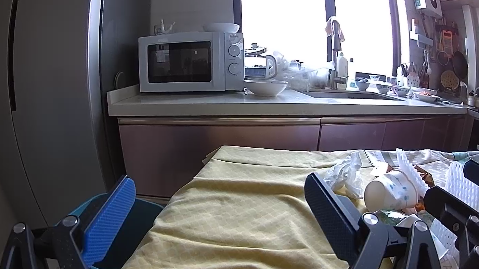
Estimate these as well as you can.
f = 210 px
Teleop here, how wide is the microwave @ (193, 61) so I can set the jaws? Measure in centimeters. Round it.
25 centimetres
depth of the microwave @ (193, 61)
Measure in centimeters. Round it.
84 centimetres
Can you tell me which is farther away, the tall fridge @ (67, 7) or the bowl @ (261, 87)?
the bowl
